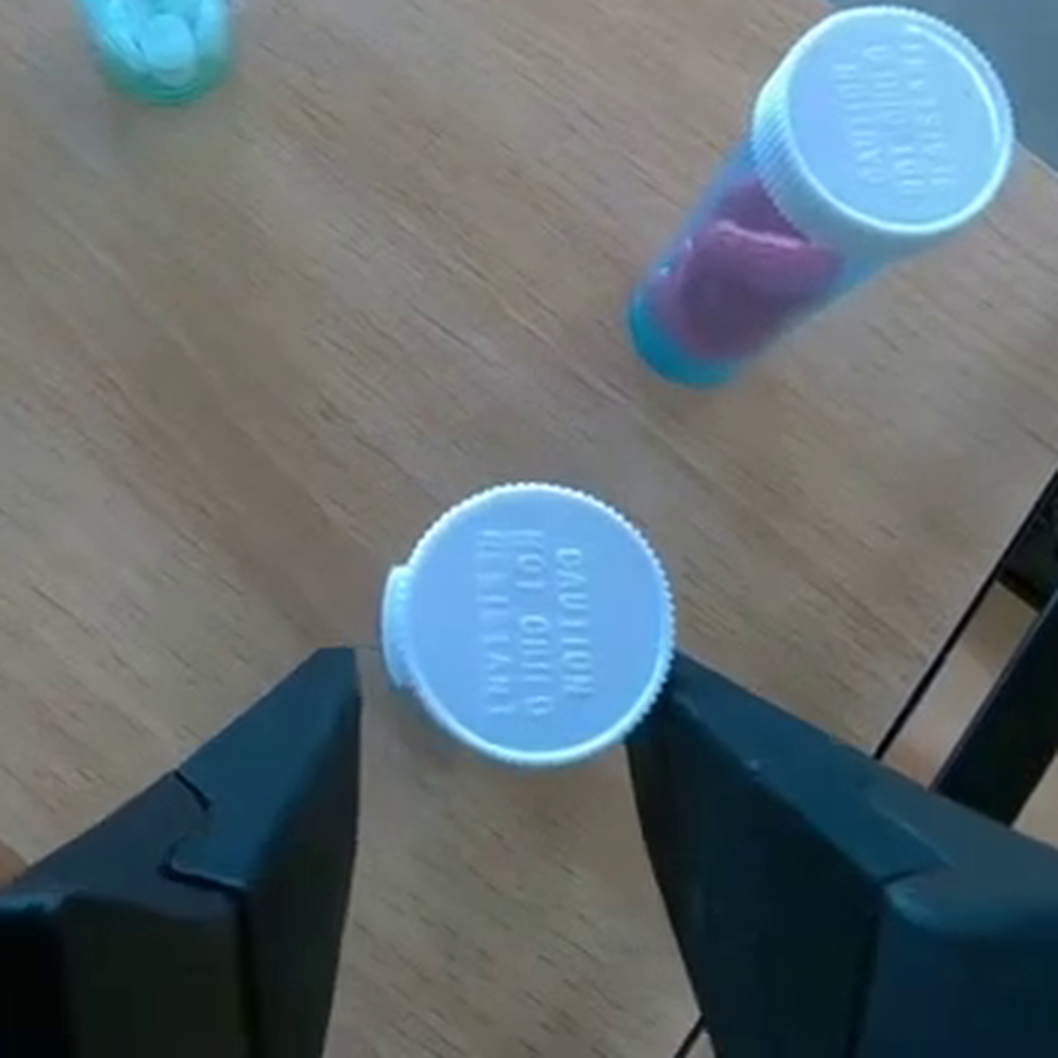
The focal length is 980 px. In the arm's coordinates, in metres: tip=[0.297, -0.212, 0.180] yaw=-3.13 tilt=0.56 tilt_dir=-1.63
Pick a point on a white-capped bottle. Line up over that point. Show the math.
White-capped bottle: pixel (532, 619)
Spot straight below the gripper: (507, 683)
Error right in the image ~ -0.001 m
Error up in the image ~ 0.005 m
Image right, in the arm's axes = (cos(yaw), sin(yaw)) = (cos(-3.13), sin(-3.13)) = (-1.000, -0.012)
Image up, in the arm's axes = (-sin(yaw), cos(yaw)) = (0.012, -1.000)
Move = error right * image right + error up * image up = -0.001 * (-1.000, -0.012) + 0.005 * (0.012, -1.000) = (0.001, -0.005) m
New position = tip + move = (0.297, -0.212) + (0.001, -0.005) = (0.298, -0.217) m
Distance to move = sqrt(0.001**2 + (-0.005)**2) = 0.005 m
Lined up to begin with (within 0.02 m)? 0.005 < 0.02, so yes
